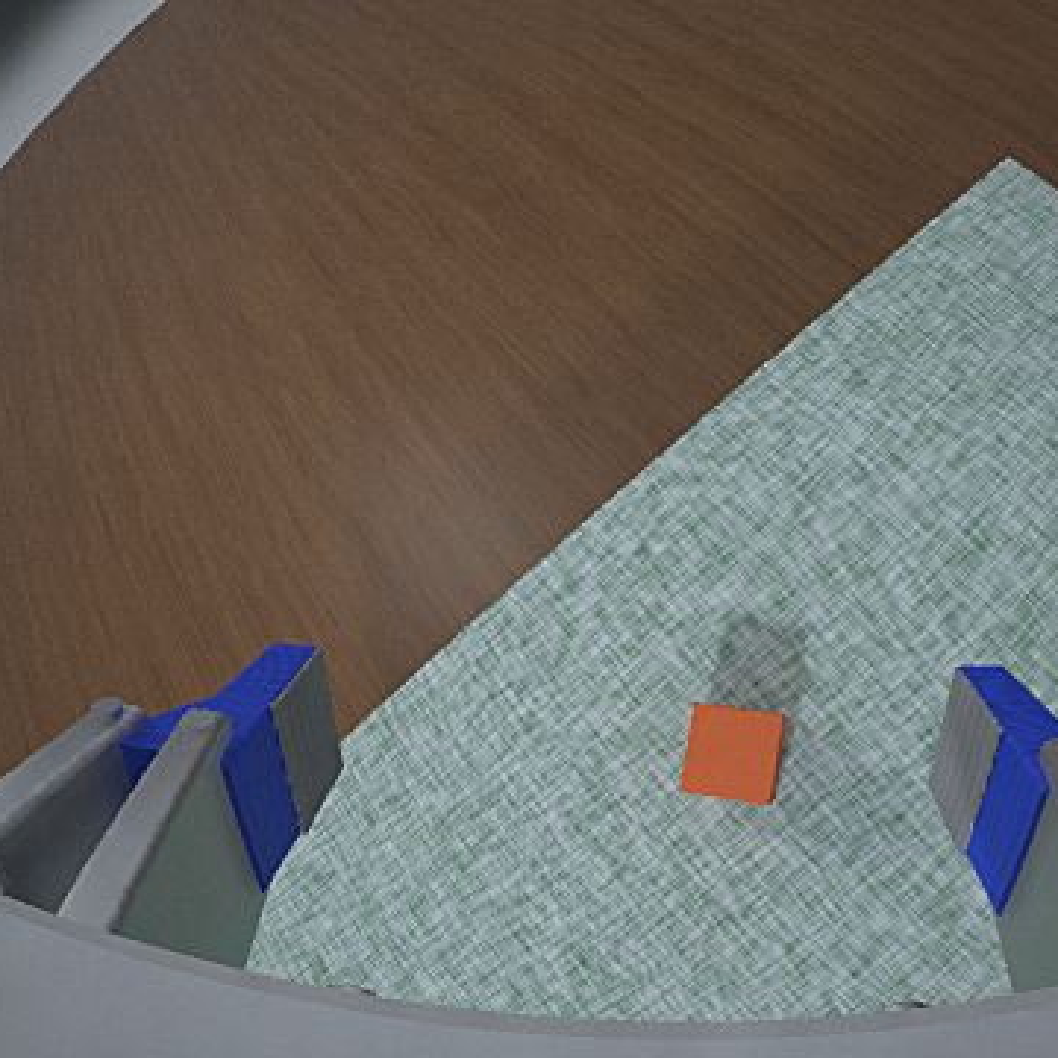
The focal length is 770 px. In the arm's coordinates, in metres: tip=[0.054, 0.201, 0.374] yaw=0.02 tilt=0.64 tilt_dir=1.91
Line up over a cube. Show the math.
Cube: at (733, 753)
Where the gripper would land if lowered vertically: (766, 742)
Error right in the picture ~ -0.017 m
Error up in the picture ~ -0.006 m
Picture right, in the arm's axes = (cos(yaw), sin(yaw)) = (cos(0.02), sin(0.02)) = (1.000, 0.020)
Picture up, in the arm's axes = (-sin(yaw), cos(yaw)) = (-0.020, 1.000)
Move = error right * picture right + error up * picture up = -0.017 * (1.000, 0.020) + (-0.006) * (-0.020, 1.000) = (-0.017, -0.006) m
Target = tip + move = (0.054, 0.201) + (-0.017, -0.006) = (0.037, 0.195) m
Length of the move = sqrt((-0.017)**2 + (-0.006)**2) = 0.018 m
Lined up to begin with (within 0.02 m)? 0.018 < 0.02, so yes
